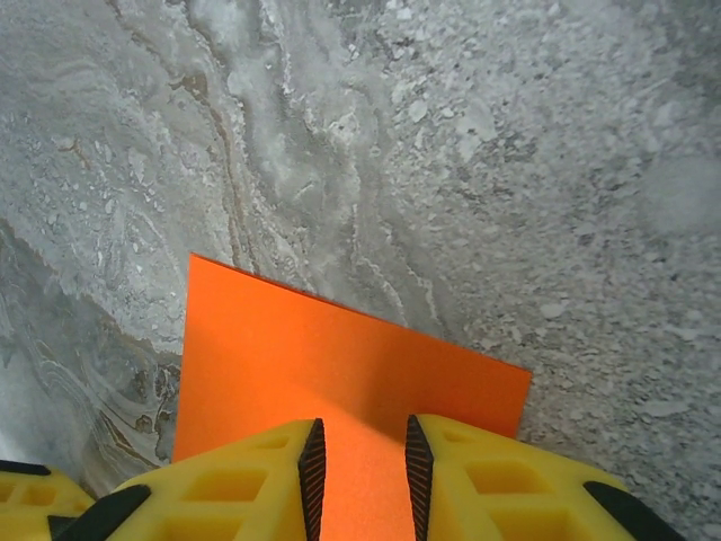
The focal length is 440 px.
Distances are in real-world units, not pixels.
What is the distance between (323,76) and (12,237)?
0.164 metres

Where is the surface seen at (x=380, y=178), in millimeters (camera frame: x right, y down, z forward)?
(4, -20, 93)

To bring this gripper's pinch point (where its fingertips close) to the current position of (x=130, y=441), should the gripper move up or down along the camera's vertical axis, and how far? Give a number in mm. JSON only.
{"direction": "down", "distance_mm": 25}

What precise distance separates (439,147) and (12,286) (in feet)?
0.645

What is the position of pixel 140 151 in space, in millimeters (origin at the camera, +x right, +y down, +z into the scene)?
(-68, -36, 133)

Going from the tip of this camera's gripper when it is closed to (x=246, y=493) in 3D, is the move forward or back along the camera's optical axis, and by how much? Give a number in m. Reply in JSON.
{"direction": "back", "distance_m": 0.022}

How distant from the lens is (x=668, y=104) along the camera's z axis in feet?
0.219

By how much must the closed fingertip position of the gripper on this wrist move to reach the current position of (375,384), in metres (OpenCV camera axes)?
(0.002, -0.010, 0.005)

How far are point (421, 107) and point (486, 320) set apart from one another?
0.044 meters

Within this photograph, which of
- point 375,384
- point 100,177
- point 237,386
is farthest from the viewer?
point 100,177

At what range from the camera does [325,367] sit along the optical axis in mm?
105

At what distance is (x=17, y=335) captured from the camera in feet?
0.624

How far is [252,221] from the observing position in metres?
0.113

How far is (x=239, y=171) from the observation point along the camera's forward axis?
0.113 meters

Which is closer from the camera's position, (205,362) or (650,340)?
(650,340)

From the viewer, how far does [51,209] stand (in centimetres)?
16.4

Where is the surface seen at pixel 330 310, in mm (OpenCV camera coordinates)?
(-7, 9, 102)

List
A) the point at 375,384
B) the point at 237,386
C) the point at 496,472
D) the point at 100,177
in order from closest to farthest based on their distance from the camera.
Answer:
the point at 496,472, the point at 375,384, the point at 237,386, the point at 100,177

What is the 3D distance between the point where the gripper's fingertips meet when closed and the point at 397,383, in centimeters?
1.3

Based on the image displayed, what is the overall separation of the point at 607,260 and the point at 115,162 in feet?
0.464

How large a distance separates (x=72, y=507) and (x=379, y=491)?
13.1 cm

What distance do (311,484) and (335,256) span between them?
4.7 centimetres

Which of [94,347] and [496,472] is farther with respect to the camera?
[94,347]

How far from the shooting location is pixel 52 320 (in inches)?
6.81

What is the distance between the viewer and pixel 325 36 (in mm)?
96

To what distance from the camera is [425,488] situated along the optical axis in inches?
3.01

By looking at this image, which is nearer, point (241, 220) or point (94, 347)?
point (241, 220)
